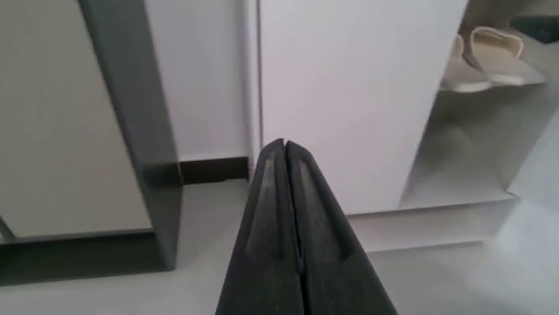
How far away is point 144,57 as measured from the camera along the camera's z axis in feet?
1.811

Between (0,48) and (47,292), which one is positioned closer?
(0,48)

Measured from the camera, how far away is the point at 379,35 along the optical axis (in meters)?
0.418

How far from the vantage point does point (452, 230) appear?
0.733 m

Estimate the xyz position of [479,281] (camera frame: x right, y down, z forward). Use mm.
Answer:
(364, 228, 673)

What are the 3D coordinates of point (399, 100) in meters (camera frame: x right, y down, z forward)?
(0.154, -0.073, 0.476)

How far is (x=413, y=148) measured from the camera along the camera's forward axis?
20.90 inches

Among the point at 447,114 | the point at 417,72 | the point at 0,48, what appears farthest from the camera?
the point at 447,114

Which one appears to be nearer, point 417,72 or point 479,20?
point 417,72

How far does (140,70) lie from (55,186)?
206 millimetres

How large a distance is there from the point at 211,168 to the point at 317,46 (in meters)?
0.472

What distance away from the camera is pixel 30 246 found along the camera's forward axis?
652 mm

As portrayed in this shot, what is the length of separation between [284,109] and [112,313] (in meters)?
0.466

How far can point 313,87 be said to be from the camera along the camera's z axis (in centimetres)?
44.7

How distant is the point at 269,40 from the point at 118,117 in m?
0.205

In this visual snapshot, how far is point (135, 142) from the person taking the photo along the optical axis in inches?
18.64

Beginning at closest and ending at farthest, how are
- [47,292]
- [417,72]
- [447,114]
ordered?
[417,72] < [47,292] < [447,114]

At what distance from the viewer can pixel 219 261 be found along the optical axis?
26.95 inches

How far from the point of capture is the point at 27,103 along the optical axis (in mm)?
403

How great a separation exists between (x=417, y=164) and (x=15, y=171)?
66.0 centimetres

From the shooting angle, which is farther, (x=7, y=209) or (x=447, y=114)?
(x=447, y=114)

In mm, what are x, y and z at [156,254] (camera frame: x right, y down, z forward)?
(-227, 179, 643)

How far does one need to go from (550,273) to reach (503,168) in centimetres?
22.6
